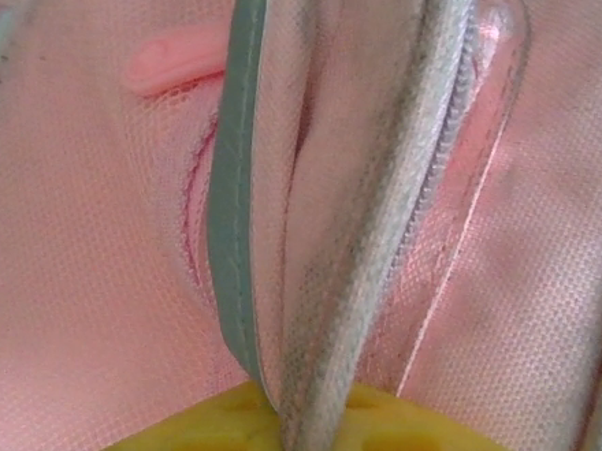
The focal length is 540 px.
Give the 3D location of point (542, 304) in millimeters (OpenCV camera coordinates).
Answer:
(38, 12, 87)

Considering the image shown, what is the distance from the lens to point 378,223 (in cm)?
7.5

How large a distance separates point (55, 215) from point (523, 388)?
0.451ft

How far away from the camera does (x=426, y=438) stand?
72 mm

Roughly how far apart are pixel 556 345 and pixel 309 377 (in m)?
0.040

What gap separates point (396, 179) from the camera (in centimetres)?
7.6

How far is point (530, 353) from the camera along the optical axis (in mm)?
85

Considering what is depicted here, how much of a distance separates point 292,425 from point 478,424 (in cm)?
3.0

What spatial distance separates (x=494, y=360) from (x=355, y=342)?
2.7cm

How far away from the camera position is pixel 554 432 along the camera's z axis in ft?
0.266

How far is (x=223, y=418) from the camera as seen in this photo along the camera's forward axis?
7.5 centimetres

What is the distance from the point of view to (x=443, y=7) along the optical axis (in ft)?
0.266

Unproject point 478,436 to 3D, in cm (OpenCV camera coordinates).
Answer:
(2.3, 2.7, 7.1)

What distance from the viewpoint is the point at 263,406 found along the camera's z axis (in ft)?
0.260

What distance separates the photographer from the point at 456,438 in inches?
2.80

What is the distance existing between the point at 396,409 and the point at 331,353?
0.015m

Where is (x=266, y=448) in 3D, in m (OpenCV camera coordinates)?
(-0.004, 0.028, 0.068)
